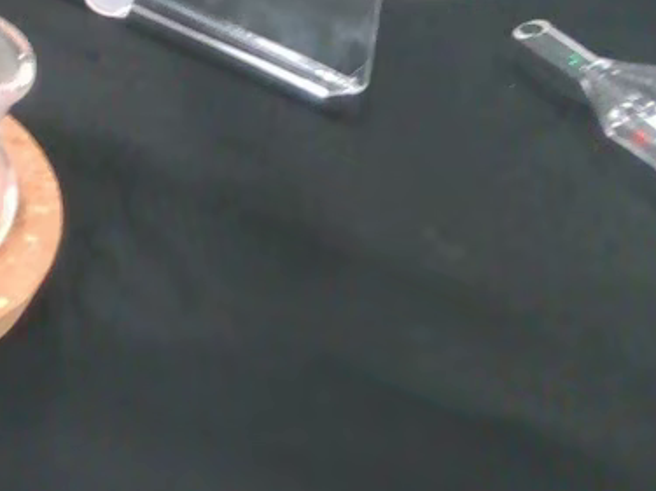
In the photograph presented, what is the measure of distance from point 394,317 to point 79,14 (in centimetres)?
15.4

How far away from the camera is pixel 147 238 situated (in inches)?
13.56

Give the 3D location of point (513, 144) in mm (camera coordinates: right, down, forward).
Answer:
(76, -42, 447)

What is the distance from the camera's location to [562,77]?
1.568 ft

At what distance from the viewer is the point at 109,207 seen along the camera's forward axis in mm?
342

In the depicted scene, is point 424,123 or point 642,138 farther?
point 642,138

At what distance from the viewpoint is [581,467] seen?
1.274ft

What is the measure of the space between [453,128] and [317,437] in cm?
15.3

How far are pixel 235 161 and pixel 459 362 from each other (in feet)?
0.350

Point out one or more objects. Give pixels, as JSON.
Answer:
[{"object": "small clear scoop", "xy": [628, 112]}]

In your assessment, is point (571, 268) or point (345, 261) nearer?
point (345, 261)

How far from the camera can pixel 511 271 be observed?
415mm

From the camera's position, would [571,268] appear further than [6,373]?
Yes

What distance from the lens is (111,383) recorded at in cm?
31.6

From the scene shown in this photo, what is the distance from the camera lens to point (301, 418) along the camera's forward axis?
1.123 feet

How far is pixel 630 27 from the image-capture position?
524mm

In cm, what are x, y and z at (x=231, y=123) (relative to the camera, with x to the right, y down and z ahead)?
(-3.5, -4.4, 38.2)

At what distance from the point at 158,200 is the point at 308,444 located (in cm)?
9.4
